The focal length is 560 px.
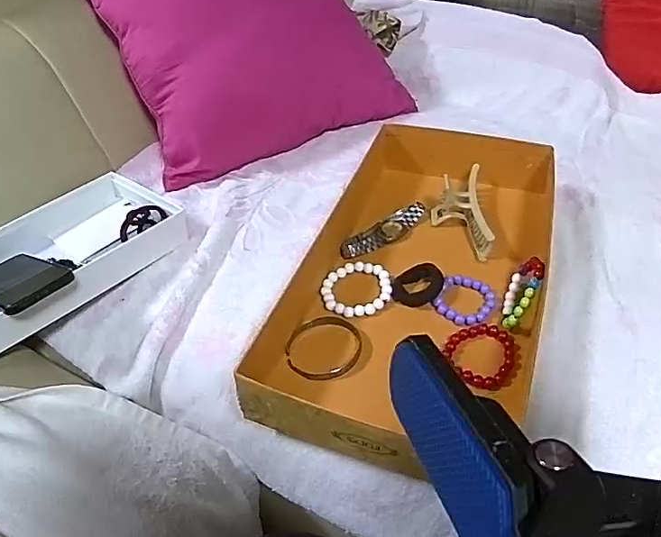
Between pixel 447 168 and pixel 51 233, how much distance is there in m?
0.46

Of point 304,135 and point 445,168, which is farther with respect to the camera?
point 304,135

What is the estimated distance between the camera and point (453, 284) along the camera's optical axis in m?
0.50

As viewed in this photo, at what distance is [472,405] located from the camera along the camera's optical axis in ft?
0.33

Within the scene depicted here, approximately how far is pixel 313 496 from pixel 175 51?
507 millimetres

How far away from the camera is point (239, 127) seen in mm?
642

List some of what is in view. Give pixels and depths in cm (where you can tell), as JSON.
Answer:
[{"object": "pink cushion", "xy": [226, 40], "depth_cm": 62.2}, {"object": "gold bangle", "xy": [324, 346]}, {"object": "multicolour bead string", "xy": [521, 293]}, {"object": "white box", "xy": [82, 268], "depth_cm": 47.4}, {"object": "black ring", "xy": [418, 282]}, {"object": "orange tray", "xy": [273, 395], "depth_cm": 36.6}]

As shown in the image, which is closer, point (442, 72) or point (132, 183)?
point (132, 183)

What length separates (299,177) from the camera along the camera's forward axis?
25.94 inches

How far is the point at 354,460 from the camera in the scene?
410 millimetres

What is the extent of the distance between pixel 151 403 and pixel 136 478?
90 millimetres

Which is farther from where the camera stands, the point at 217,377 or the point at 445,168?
the point at 445,168

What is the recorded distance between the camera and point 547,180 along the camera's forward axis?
55.8 cm

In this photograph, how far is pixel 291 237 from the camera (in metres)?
0.57

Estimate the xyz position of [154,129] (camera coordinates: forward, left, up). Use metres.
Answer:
(0.683, 0.228, 0.182)

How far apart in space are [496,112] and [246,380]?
62.8 centimetres

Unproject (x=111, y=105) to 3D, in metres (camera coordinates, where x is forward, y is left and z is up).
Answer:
(0.635, 0.272, 0.204)

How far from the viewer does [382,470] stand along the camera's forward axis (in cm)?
40.6
